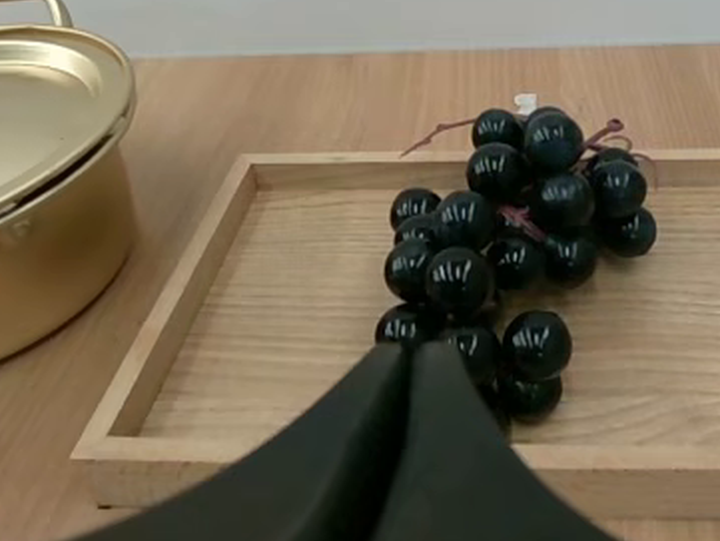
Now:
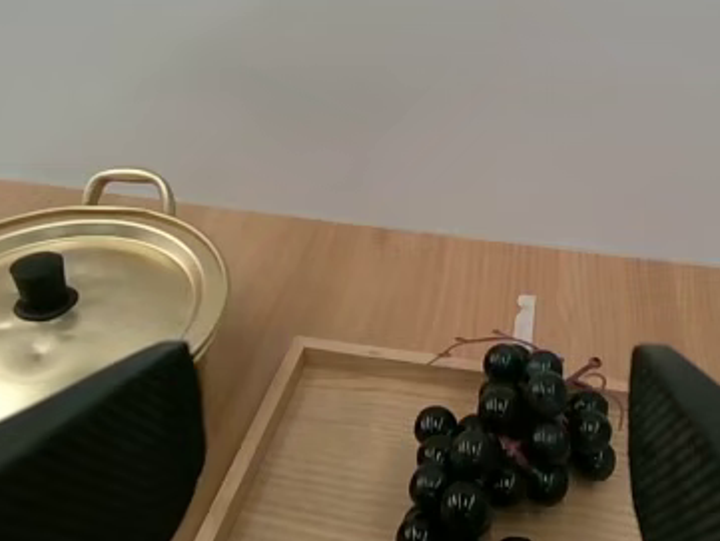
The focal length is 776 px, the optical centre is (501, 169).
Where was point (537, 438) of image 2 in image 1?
[548, 196]
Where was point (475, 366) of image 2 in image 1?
[465, 152]
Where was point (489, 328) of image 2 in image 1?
hidden
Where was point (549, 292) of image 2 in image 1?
[551, 88]
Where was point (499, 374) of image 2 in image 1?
[492, 140]
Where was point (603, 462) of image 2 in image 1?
[639, 231]
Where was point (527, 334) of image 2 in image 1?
hidden
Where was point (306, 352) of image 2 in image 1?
[254, 169]
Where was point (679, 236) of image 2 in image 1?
[698, 8]
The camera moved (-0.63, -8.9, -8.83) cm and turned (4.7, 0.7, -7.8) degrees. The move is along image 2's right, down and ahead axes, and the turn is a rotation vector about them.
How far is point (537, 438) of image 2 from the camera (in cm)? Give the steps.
In image 1: (548, 196)
Lens distortion: small
Without the rotation = (548, 196) rotated by (-4.7, -0.7, 7.8) degrees = (530, 265)
Parallax in y = 265 − 438 = -173 px
Pixels from centre = 265 − 169 = 96 px
Depth = (focal length × move down − pixels from centre × move ahead) ÷ parallax = (776 × (-8.9) − 96 × (-8.83)) ÷ (-173) = (-6906.4 − (-847.68)) ÷ (-173) = -6058.72 ÷ (-173) = 35.0 cm
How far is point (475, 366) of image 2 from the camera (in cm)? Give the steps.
In image 1: (465, 152)
Lens distortion: small
Without the rotation = (465, 152) rotated by (-4.7, -0.7, 7.8) degrees = (454, 210)
Parallax in y = 210 − 366 = -156 px
Pixels from centre = 210 − 169 = 41 px
Depth = (focal length × move down − pixels from centre × move ahead) ÷ parallax = (776 × (-8.9) − 41 × (-8.83)) ÷ (-156) = (-6906.4 − (-362.03)) ÷ (-156) = -6544.37 ÷ (-156) = 42.0 cm
